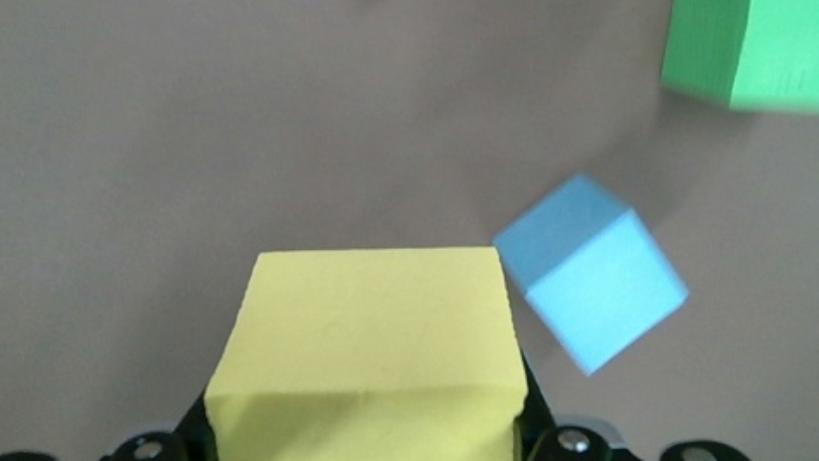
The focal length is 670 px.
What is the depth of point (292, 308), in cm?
14.7
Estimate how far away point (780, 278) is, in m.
0.403
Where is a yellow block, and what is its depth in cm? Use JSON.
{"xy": [365, 380], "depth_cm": 12.0}
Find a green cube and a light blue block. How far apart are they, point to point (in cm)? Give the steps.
Green cube: pixel (768, 37), depth: about 29.3 cm
Light blue block: pixel (590, 273), depth: about 30.7 cm
Difference across the image: about 13.1 cm
Depth difference = 30.7 - 29.3 = 1.4 cm
Distance = sqrt(difference across the image^2 + depth difference^2) = sqrt(13.1^2 + 1.4^2) = 13.2 cm
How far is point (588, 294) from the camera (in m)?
0.310
